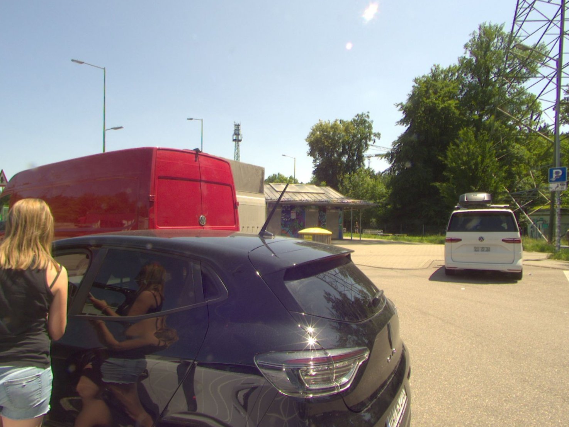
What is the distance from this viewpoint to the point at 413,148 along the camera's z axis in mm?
52622

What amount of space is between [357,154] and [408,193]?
1514 centimetres

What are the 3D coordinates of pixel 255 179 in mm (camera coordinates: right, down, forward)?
(-729, -808, 9268)

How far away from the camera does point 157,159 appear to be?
4933 millimetres

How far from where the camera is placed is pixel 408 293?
835 cm

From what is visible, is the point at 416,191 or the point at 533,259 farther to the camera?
the point at 416,191

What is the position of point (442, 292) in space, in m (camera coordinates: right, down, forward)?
(3.49, 1.69, 8.55)

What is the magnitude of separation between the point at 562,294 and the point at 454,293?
226 cm

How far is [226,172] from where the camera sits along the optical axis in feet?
19.8

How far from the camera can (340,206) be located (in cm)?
2917

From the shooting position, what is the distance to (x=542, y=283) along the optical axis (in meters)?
9.89

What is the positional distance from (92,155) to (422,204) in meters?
50.1

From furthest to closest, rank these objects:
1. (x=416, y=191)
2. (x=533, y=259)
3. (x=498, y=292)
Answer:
(x=416, y=191)
(x=533, y=259)
(x=498, y=292)

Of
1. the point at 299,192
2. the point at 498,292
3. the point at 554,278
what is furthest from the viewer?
the point at 299,192

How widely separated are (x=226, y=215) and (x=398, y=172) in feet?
176

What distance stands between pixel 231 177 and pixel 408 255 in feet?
45.1

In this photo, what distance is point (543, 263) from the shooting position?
14646mm

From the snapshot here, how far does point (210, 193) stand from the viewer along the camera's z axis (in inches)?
224

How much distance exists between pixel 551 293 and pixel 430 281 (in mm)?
2570

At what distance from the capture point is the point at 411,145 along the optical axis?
177 feet

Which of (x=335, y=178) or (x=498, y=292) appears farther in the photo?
(x=335, y=178)

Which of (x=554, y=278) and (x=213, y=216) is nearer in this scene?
(x=213, y=216)

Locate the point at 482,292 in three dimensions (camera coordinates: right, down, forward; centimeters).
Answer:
(438, 169, 863)
